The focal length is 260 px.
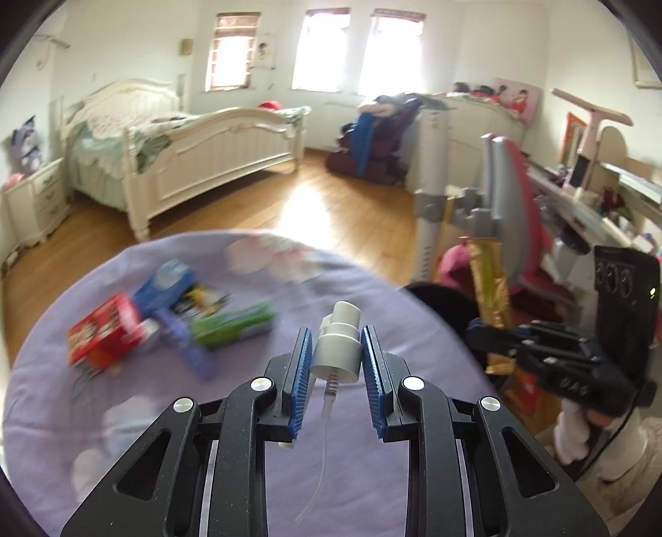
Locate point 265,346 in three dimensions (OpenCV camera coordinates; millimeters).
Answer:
(-63, 67, 229)

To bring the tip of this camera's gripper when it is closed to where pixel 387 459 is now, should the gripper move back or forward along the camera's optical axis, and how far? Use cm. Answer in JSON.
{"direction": "forward", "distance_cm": 2.5}

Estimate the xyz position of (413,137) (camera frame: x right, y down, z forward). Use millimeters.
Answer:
(928, -1571, 2500)

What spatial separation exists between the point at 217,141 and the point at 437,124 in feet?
4.830

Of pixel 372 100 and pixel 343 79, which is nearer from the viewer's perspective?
pixel 372 100

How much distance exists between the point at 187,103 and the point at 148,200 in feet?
8.920

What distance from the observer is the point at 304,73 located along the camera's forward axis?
9.026 feet

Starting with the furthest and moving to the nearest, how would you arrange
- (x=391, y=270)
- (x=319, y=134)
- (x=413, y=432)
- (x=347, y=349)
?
1. (x=319, y=134)
2. (x=391, y=270)
3. (x=347, y=349)
4. (x=413, y=432)

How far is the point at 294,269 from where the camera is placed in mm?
316

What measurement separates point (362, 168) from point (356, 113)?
106.3 centimetres

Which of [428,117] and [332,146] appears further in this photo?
[332,146]

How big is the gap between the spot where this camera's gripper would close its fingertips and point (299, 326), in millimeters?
128

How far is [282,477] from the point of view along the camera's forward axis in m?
0.138

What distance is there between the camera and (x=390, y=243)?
5.044ft

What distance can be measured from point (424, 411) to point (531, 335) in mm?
173

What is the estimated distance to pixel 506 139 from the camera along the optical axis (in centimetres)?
40.1

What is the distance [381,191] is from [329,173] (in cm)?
61.2

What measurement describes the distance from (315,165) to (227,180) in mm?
1362

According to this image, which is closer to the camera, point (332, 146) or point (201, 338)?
point (201, 338)

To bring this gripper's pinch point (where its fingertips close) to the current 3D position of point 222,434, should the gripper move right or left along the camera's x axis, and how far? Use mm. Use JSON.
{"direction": "left", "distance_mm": 31}

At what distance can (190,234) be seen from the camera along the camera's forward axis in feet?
1.065

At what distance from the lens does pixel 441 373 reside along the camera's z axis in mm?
220

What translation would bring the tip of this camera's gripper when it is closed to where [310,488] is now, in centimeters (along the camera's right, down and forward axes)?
(-1.5, 11.6, 0.3)

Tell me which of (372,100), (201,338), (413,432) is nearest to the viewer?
(413,432)

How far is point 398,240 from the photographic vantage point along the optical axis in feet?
5.232

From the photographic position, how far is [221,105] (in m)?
2.857

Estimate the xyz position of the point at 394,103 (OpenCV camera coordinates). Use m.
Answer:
(0.590, -1.636, 1.974)
